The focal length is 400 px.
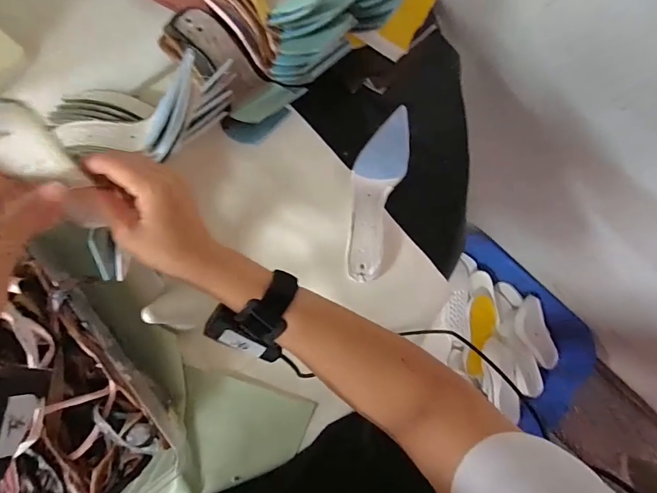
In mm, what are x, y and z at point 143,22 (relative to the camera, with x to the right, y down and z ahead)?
(-261, -317, 561)

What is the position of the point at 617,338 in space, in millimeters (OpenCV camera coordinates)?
(786, 249, 1083)

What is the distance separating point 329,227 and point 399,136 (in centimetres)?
15.5

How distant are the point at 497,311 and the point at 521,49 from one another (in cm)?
79.8

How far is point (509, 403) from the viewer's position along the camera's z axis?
1185 millimetres

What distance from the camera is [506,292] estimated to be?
1.192 m

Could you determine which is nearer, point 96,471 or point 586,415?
point 96,471

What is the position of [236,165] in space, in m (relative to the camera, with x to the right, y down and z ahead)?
(-0.130, -0.115, 0.566)

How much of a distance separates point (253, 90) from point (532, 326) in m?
1.061

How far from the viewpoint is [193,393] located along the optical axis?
0.530 metres

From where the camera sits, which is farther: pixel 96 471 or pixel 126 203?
pixel 96 471

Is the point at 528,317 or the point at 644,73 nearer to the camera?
the point at 644,73

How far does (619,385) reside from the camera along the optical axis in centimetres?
131.7

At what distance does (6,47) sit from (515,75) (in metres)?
0.747

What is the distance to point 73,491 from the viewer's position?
1.439 ft

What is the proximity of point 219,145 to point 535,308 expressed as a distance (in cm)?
103.8

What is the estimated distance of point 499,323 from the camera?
119.8cm

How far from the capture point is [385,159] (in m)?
0.541

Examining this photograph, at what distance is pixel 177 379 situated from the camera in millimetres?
523

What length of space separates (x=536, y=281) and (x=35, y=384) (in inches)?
46.66

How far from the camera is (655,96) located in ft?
1.633

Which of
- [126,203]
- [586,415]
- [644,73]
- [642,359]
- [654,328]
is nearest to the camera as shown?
[126,203]

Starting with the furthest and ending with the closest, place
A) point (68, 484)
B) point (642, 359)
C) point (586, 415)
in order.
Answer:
1. point (586, 415)
2. point (642, 359)
3. point (68, 484)
